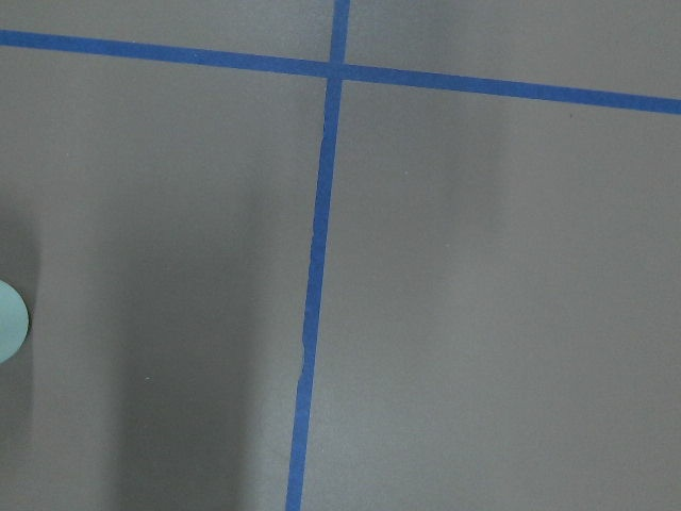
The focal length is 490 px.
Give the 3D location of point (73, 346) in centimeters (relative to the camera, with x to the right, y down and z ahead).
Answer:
(-17.6, 6.1, 32.4)

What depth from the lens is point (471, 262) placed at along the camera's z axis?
333 millimetres

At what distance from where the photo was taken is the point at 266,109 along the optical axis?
1.075 ft

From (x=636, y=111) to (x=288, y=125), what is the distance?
0.238m

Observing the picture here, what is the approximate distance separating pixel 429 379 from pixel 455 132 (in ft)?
0.552

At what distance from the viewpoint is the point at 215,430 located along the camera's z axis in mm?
328

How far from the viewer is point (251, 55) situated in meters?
0.327

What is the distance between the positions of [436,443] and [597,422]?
0.112 metres

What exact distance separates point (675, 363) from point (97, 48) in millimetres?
446

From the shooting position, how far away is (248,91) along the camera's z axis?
0.327 m

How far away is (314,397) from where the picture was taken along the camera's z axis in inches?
13.02

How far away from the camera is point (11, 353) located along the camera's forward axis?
311 mm

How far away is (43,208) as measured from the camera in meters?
0.323

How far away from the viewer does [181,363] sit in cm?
32.7

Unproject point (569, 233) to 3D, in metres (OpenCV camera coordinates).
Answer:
(0.156, -0.014, 0.335)

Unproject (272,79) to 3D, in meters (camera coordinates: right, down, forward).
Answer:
(-0.045, -0.116, 0.328)

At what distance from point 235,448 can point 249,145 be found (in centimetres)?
20.3

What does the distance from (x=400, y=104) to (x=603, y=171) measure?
0.481 ft
